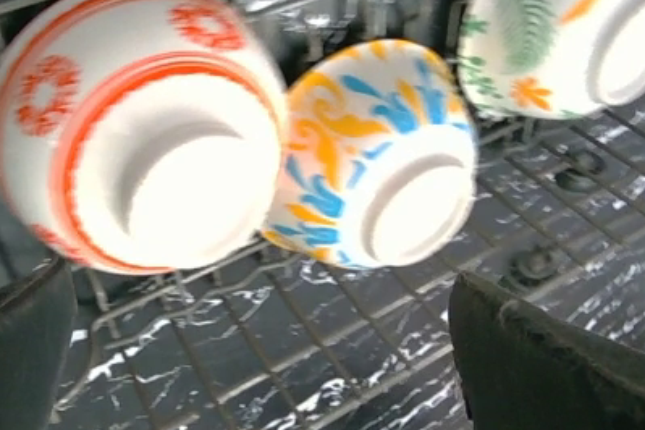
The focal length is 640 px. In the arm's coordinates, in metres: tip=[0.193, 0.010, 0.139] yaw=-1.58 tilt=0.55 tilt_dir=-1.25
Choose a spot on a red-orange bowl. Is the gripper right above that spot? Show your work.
Red-orange bowl: pixel (141, 149)
Spot straight below the gripper: (167, 153)
Gap right in the image ~ -0.005 m
Gap up in the image ~ 0.000 m
Image right, in the arm's axes = (cos(yaw), sin(yaw)) = (cos(-1.58), sin(-1.58)) = (-0.009, -1.000)
Image up, in the arm's axes = (-sin(yaw), cos(yaw)) = (1.000, -0.009)
Move = gap right * image right + gap up * image up = -0.005 * (-0.009, -1.000) + 0.000 * (1.000, -0.009) = (0.000, 0.005) m
Goal = tip + move = (0.193, 0.010) + (0.000, 0.005) = (0.193, 0.015) m
Length of the move = sqrt(0.000**2 + 0.005**2) = 0.005 m
Lined up (within 0.02 m)? 0.005 < 0.02, so yes
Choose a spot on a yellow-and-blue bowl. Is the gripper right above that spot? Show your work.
Yellow-and-blue bowl: pixel (375, 173)
Spot straight below the gripper: (167, 153)
Gap right in the image ~ 0.090 m
Gap up in the image ~ -0.048 m
Image right, in the arm's axes = (cos(yaw), sin(yaw)) = (cos(-1.58), sin(-1.58)) = (-0.009, -1.000)
Image up, in the arm's axes = (-sin(yaw), cos(yaw)) = (1.000, -0.009)
Move = gap right * image right + gap up * image up = 0.090 * (-0.009, -1.000) + (-0.048) * (1.000, -0.009) = (-0.049, -0.090) m
Goal = tip + move = (0.193, 0.010) + (-0.049, -0.090) = (0.144, -0.080) m
Length of the move = sqrt((-0.049)**2 + (-0.090)**2) = 0.102 m
Lined up (within 0.02 m)? 0.102 >= 0.02, so no
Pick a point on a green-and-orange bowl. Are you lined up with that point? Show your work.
Green-and-orange bowl: pixel (569, 29)
Spot straight below the gripper: (167, 153)
Gap right in the image ~ 0.196 m
Gap up in the image ~ -0.012 m (measured parallel to the ground, though from here the point appears above the landing spot)
Image right, in the arm's axes = (cos(yaw), sin(yaw)) = (cos(-1.58), sin(-1.58)) = (-0.009, -1.000)
Image up, in the arm's axes = (-sin(yaw), cos(yaw)) = (1.000, -0.009)
Move = gap right * image right + gap up * image up = 0.196 * (-0.009, -1.000) + (-0.012) * (1.000, -0.009) = (-0.014, -0.196) m
Goal = tip + move = (0.193, 0.010) + (-0.014, -0.196) = (0.179, -0.186) m
Length of the move = sqrt((-0.014)**2 + (-0.196)**2) = 0.196 m
Lined up (within 0.02 m)? 0.196 >= 0.02, so no
